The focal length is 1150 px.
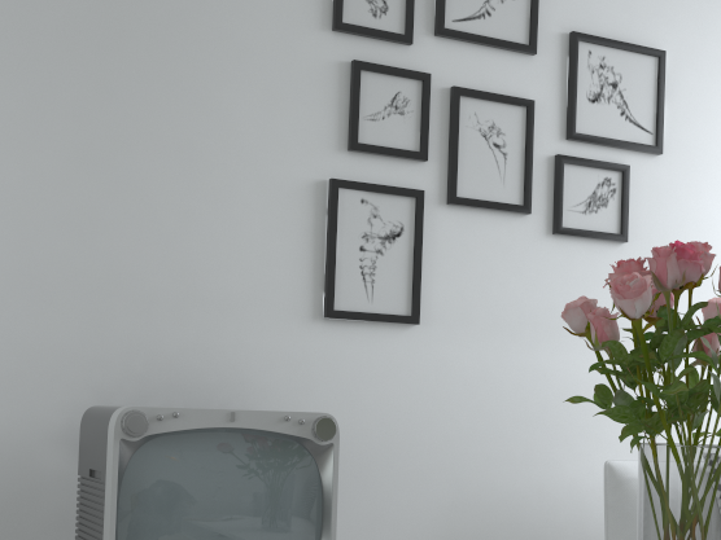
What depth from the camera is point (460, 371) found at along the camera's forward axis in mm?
2650

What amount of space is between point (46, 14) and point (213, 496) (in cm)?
103

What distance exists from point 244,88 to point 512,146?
68cm

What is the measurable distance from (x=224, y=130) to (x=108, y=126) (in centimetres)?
25

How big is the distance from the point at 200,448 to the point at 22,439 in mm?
442

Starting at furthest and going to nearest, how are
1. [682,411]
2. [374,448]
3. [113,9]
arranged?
[374,448]
[113,9]
[682,411]

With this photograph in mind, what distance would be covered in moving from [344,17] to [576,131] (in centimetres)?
66

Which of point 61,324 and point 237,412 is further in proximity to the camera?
point 61,324

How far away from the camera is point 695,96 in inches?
120

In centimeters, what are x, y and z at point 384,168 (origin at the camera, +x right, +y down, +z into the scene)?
(5, -23, 261)

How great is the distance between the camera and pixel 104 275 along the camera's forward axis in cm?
231

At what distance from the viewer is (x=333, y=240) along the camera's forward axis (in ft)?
8.27

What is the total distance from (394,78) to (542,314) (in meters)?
0.66

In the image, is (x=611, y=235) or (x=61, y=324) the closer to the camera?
(x=61, y=324)

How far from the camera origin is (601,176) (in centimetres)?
287

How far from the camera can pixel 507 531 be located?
266 cm

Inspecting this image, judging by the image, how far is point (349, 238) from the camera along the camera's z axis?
2544 millimetres

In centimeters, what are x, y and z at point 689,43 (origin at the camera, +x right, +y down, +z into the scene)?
(85, -59, 305)

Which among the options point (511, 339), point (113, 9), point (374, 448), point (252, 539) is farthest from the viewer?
point (511, 339)

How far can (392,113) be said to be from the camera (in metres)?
2.62

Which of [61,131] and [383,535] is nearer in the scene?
[61,131]

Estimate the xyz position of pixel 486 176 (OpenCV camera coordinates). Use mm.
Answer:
(296, -217, 2719)

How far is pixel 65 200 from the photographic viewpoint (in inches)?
90.1
